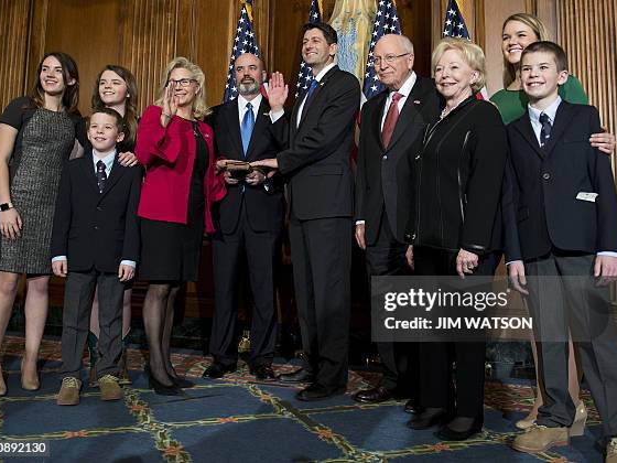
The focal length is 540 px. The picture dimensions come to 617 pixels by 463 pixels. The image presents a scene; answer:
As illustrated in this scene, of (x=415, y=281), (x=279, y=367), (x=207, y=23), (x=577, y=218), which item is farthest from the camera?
(x=207, y=23)

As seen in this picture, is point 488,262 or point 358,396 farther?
point 358,396

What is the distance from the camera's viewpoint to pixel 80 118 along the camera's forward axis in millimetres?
2849

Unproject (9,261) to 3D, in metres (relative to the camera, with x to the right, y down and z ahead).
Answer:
(-1.42, 0.14, 2.60)

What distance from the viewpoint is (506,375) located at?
10.4ft

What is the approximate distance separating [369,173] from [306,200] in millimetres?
345

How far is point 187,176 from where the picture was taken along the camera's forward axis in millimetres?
2629

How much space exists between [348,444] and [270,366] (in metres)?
1.20

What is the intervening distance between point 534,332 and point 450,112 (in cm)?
89

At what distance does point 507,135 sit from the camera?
203 centimetres

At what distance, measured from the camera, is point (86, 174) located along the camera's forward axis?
2543 millimetres

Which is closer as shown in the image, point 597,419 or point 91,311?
point 597,419

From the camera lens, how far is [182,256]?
2588 millimetres

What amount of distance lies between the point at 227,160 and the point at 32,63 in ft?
11.7

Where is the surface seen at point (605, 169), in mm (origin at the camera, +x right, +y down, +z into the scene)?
(966, -203, 1766)

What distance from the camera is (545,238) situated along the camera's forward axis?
1.84m

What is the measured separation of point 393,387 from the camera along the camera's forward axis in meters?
2.52

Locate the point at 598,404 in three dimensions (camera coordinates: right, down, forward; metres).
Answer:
(0.92, 0.55, 1.73)

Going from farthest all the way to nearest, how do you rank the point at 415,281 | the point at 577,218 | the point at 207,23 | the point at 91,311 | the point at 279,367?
the point at 207,23 → the point at 279,367 → the point at 91,311 → the point at 415,281 → the point at 577,218

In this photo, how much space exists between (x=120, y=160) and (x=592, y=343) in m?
2.11

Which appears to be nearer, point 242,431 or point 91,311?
point 242,431

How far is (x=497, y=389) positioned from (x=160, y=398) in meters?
1.69

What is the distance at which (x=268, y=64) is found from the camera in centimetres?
467
